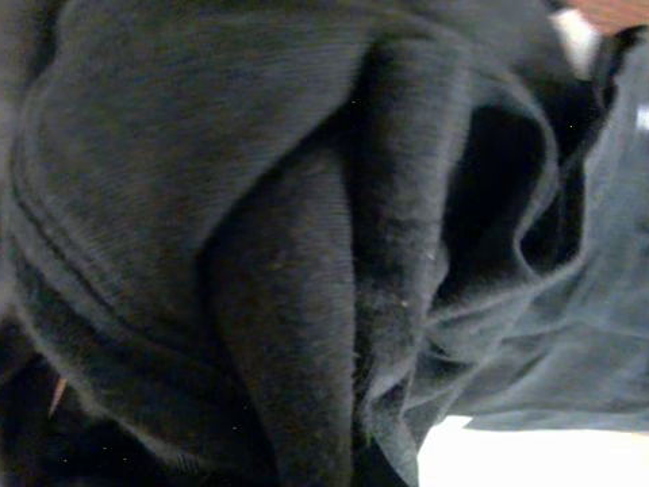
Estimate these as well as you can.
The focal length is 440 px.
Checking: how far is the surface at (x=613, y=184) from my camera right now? approx. 7.9 inches
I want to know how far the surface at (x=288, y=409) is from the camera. approx. 2.7 inches
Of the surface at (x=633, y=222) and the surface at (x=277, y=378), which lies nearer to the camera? the surface at (x=277, y=378)
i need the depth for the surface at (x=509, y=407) approx. 9.2 inches
